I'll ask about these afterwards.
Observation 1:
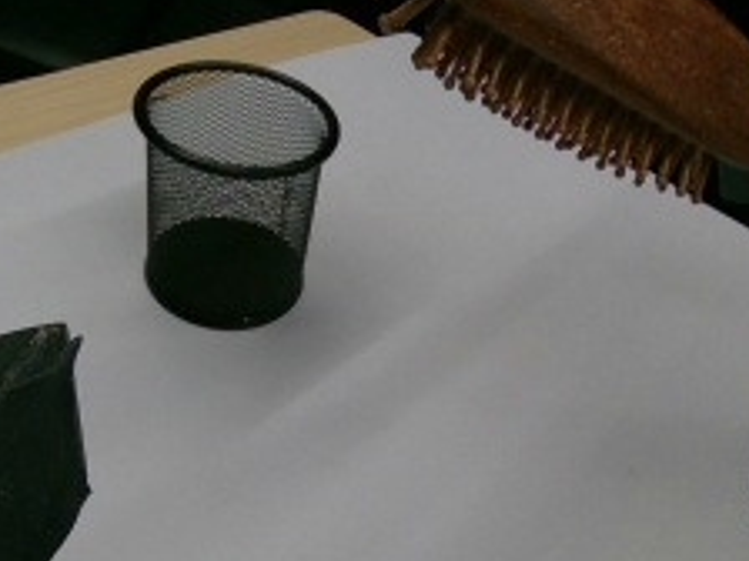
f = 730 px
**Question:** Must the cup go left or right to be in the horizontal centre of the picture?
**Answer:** right

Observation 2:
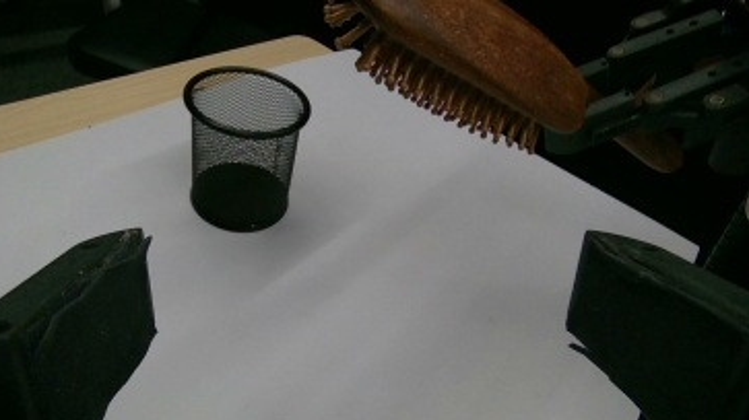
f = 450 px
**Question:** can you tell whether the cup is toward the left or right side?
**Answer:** left

